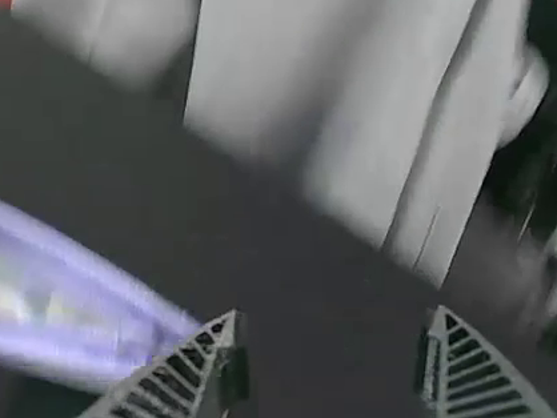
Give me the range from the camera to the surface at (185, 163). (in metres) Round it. 0.48 m.
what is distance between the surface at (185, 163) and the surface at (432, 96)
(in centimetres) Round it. 27 cm.
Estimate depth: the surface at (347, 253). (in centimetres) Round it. 45 cm.
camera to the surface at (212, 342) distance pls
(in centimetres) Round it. 12 cm.
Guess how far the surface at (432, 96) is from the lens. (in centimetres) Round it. 60 cm.
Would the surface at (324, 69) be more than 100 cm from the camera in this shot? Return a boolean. False
